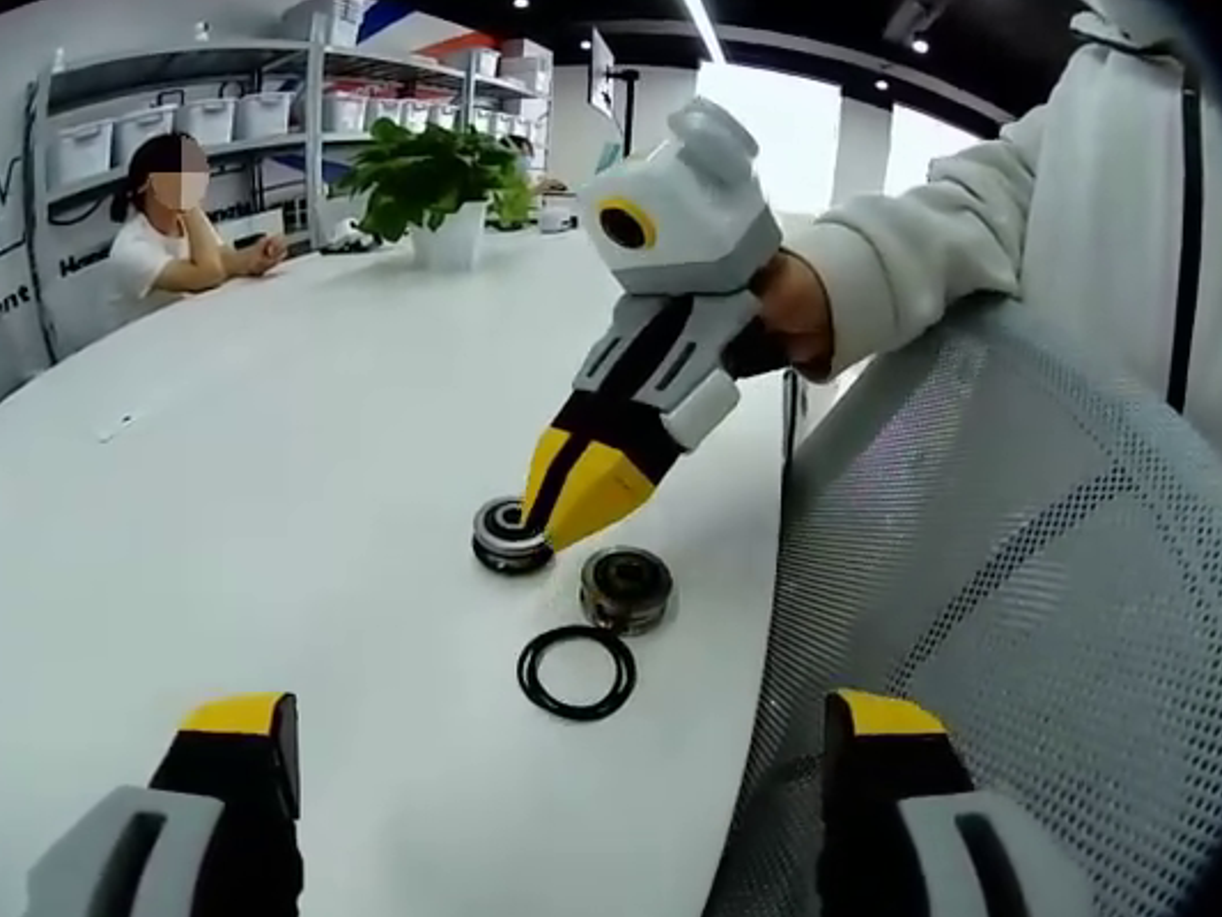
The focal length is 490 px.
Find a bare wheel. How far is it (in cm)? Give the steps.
Position in the image: (625, 587)
Opposite edges: (579, 591), (671, 591)
Apparent size = 671 − 579 = 92 px
True size ≈ 4.2 cm
Distance from the camera = focal length × true size / apparent size = 490 × 4.2 / 92 = 22.4 cm
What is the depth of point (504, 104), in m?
3.638
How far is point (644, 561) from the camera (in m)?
0.227
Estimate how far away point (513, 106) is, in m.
3.687
